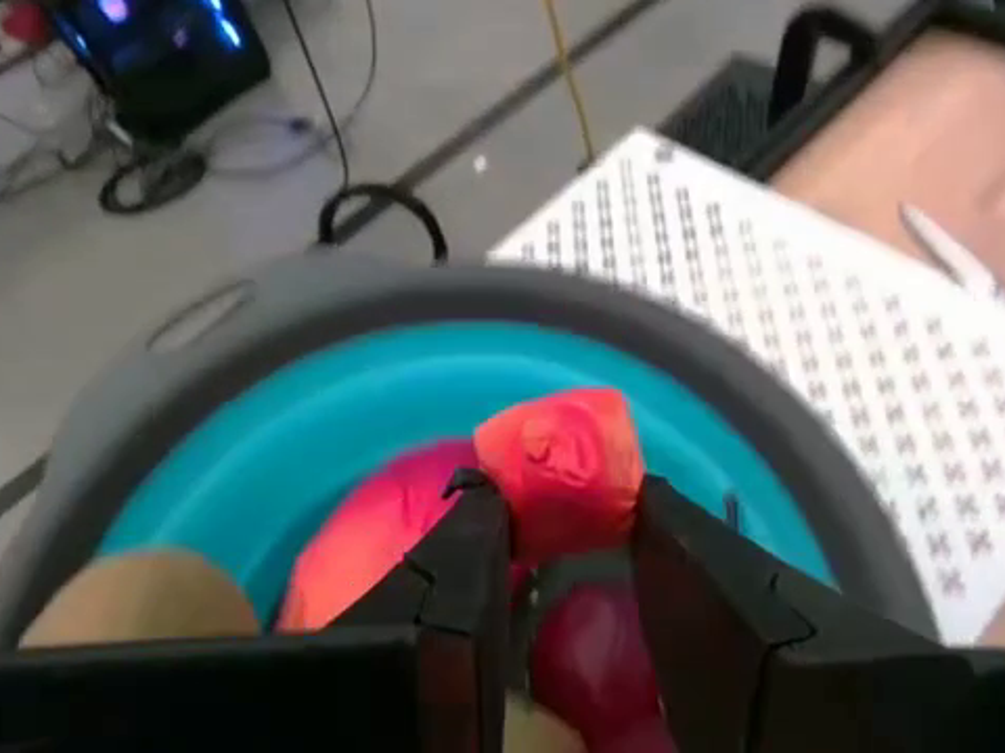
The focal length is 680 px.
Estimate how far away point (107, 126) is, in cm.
217.2
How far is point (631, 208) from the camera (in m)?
0.294
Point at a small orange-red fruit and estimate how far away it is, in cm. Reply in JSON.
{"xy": [562, 465], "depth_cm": 9.7}
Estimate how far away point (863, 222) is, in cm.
43.9
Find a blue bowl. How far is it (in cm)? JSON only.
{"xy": [298, 442], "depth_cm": 20.0}
